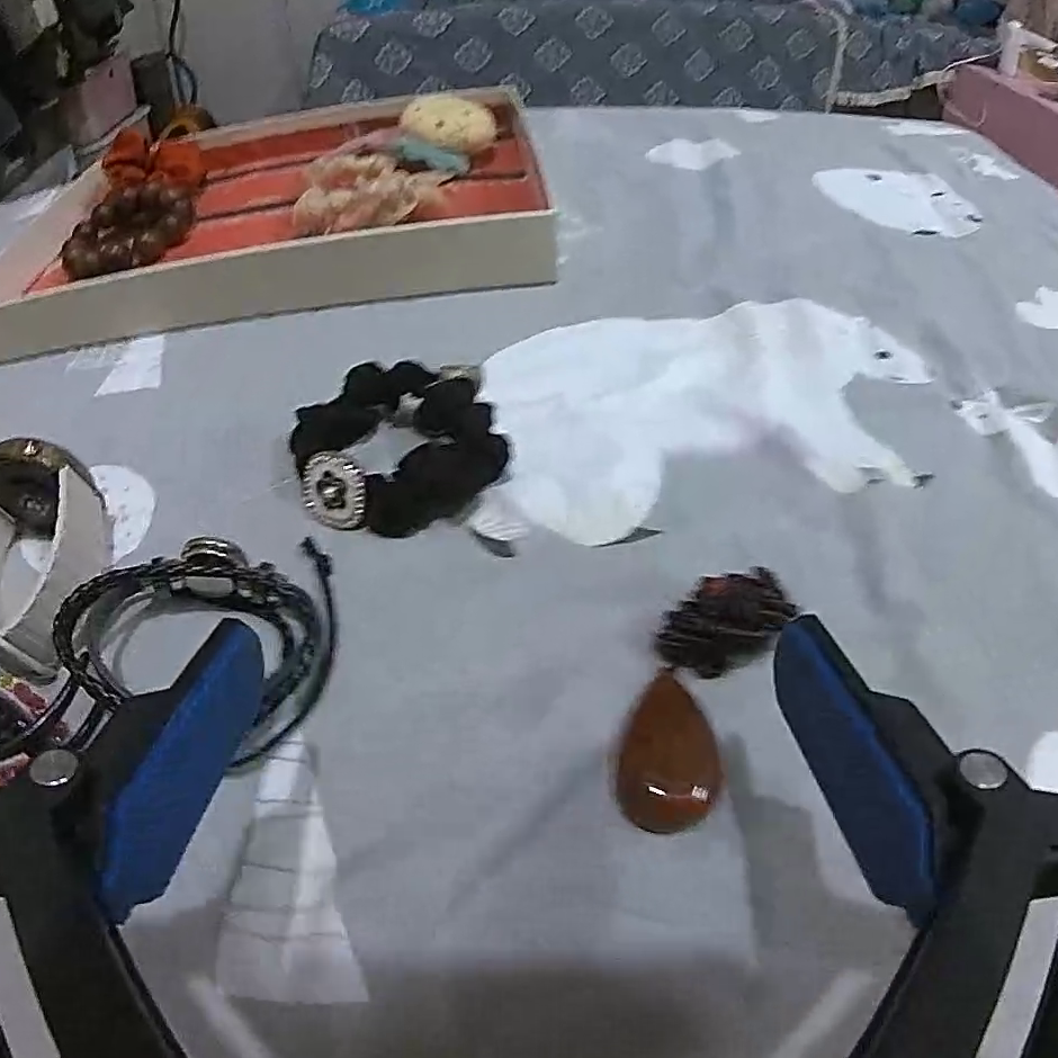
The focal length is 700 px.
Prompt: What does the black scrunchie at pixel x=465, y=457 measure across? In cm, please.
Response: The real-world width of the black scrunchie at pixel x=465, y=457 is close to 6.3 centimetres.

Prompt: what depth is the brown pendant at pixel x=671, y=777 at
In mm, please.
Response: Measured from the camera, the brown pendant at pixel x=671, y=777 is 136 millimetres away.

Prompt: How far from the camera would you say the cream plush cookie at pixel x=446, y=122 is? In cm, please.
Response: Looking through the camera, the cream plush cookie at pixel x=446, y=122 is about 40.2 centimetres away.

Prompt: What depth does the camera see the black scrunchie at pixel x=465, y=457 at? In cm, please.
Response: The black scrunchie at pixel x=465, y=457 lies at roughly 20.5 centimetres from the camera.

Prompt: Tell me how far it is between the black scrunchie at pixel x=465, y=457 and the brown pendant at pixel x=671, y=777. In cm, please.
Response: The brown pendant at pixel x=671, y=777 lies at a distance from the black scrunchie at pixel x=465, y=457 of about 10.8 centimetres.

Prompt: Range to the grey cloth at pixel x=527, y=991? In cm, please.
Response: The depth of the grey cloth at pixel x=527, y=991 is 10.7 centimetres.

